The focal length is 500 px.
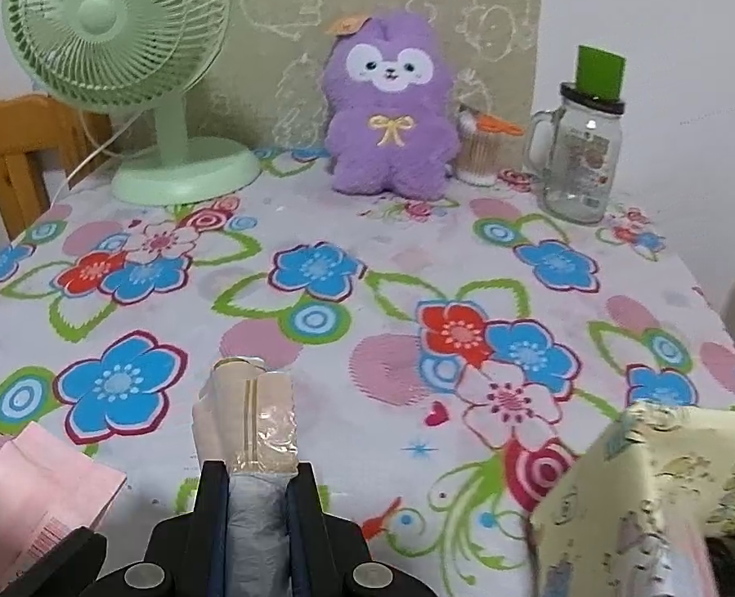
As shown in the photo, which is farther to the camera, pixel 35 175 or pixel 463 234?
pixel 35 175

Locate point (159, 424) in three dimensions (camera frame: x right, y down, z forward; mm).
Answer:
(-116, 70, 260)

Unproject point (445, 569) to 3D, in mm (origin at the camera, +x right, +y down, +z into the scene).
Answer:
(41, 122, 208)

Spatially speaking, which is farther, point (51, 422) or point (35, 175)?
point (35, 175)

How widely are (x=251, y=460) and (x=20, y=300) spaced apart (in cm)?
34.8

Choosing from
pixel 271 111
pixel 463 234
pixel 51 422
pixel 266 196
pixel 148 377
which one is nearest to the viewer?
pixel 51 422

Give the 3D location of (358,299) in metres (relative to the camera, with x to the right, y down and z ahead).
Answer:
(-0.007, 0.001, 0.371)

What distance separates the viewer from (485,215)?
50.6 centimetres

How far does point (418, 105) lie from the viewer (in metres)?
0.493

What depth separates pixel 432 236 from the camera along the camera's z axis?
46.0cm

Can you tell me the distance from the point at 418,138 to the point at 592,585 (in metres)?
0.436

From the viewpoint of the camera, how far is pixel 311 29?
1.816 feet

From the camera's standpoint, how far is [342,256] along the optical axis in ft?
1.364

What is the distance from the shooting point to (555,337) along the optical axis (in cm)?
35.4

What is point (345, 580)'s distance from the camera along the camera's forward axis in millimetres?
75

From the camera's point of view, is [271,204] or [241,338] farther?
[271,204]

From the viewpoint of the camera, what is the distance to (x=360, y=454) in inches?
10.19

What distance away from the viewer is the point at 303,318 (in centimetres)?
34.8

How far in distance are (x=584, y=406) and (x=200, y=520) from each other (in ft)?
0.907

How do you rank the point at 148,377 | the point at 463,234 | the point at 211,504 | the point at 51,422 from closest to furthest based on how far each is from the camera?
the point at 211,504 → the point at 51,422 → the point at 148,377 → the point at 463,234

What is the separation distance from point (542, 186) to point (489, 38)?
0.635 ft

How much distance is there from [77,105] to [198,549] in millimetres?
474

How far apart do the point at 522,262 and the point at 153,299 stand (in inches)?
12.25
